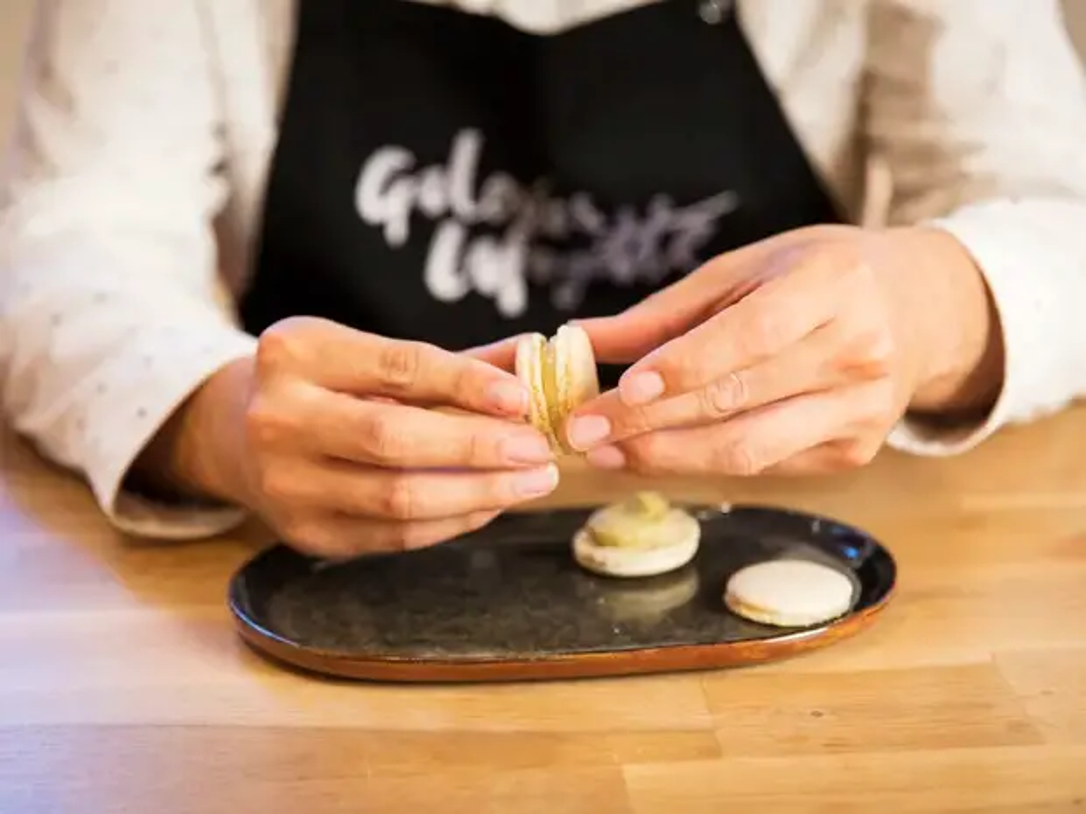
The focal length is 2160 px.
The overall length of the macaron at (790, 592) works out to 1.8 in.
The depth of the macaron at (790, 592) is 29.6 in.
